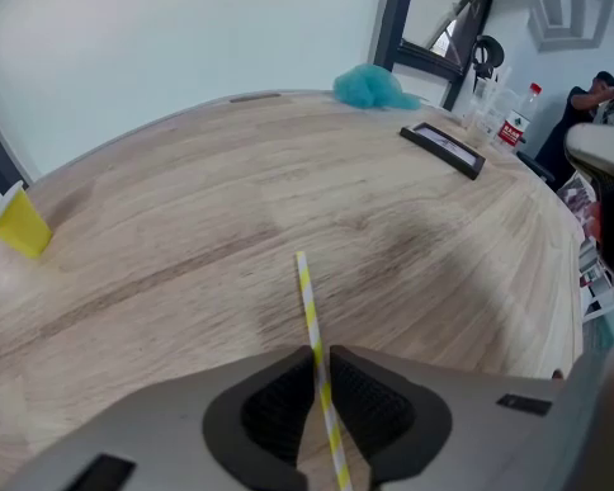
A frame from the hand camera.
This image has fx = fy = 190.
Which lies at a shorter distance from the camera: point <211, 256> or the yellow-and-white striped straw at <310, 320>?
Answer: The yellow-and-white striped straw at <310, 320>
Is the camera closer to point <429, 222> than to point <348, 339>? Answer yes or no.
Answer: No
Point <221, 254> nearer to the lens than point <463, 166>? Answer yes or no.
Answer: Yes
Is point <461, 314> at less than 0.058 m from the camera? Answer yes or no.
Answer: No
